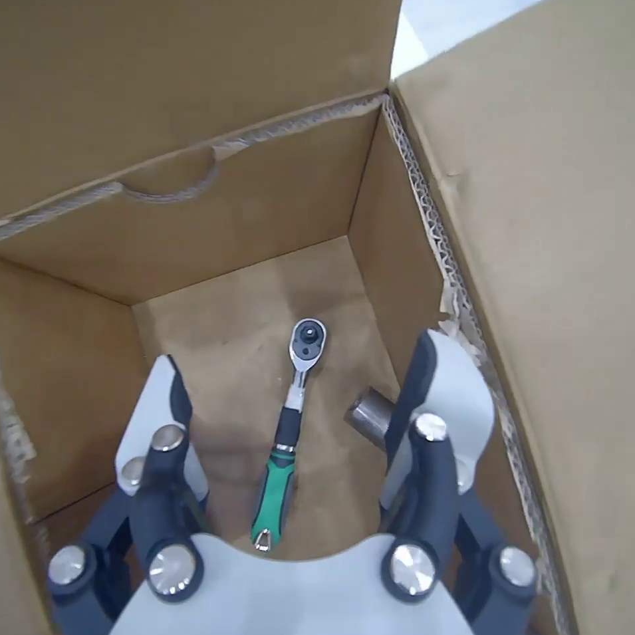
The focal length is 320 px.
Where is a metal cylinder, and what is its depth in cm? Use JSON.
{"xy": [368, 415], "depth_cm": 25.9}
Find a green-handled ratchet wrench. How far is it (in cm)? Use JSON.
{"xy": [306, 346], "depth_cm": 28.2}
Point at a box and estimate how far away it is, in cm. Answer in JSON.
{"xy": [185, 171], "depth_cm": 16.5}
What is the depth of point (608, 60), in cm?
10.9
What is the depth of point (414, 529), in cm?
6.5
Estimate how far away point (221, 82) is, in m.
0.123
